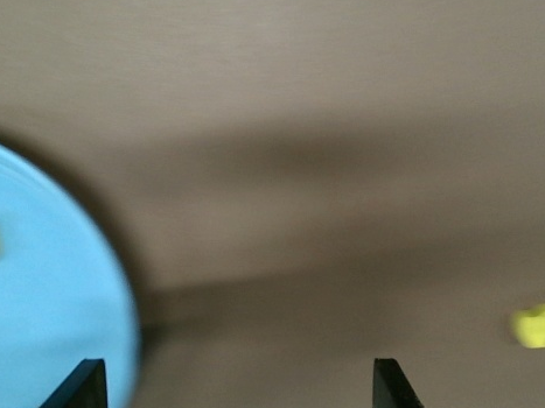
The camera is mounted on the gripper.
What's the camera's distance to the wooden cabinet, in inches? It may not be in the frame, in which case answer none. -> none
